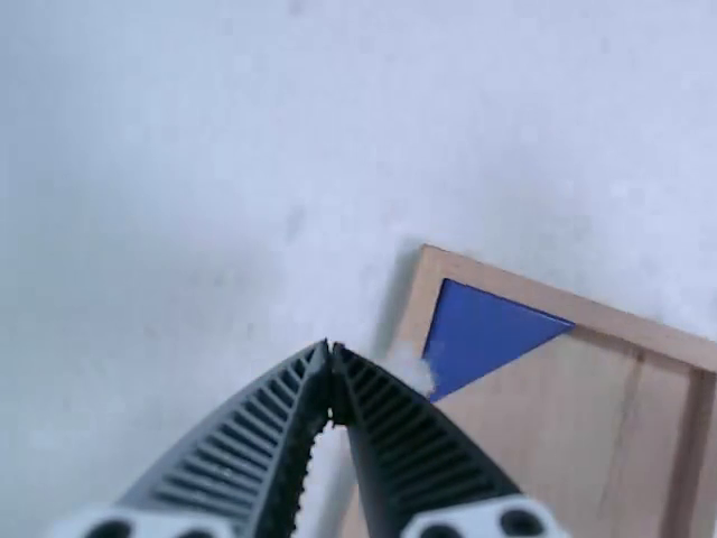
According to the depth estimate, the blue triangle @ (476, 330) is 17cm from the camera.
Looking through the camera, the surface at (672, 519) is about 17cm away.
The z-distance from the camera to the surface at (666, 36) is 20cm.
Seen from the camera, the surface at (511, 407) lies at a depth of 17cm.
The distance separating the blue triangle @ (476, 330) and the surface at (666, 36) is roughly 14cm.
